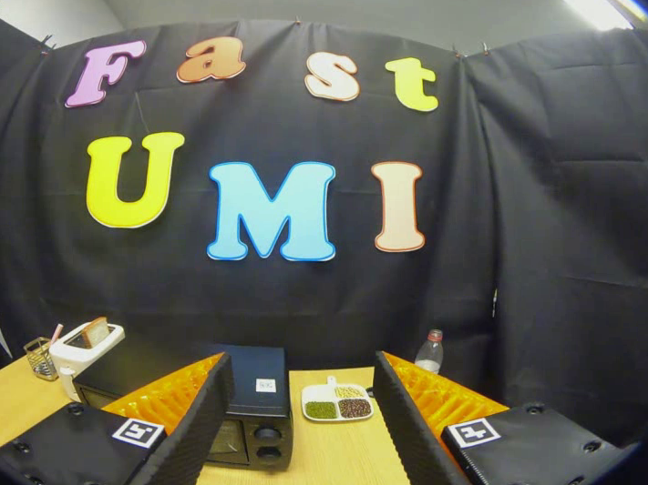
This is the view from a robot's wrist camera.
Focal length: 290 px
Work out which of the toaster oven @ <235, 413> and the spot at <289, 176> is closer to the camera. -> The toaster oven @ <235, 413>.
